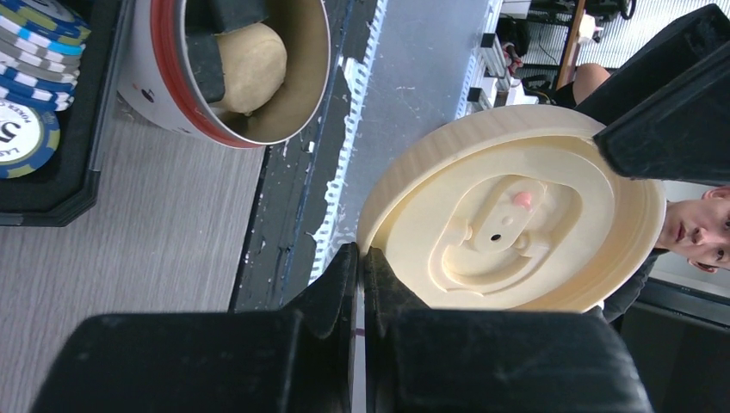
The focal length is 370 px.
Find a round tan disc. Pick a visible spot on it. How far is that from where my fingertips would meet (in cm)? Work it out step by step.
Where the fingertips would meet: at (358, 253), depth ≈ 14.9 cm
Round tan disc: at (505, 221), depth ≈ 14.7 cm
Forward = object depth − fingertip depth = 14.7 − 14.9 = -0.2 cm
Right of the fingertips ≈ 5.8 cm
Down from the fingertips ≈ -1.3 cm
Total distance = √(forward² + right² + down²) = √((-0.2)² + 5.8² + (-1.3)²) = 5.9 cm
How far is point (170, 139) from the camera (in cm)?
25.4
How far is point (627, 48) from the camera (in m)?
2.622
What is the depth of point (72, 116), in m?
0.160
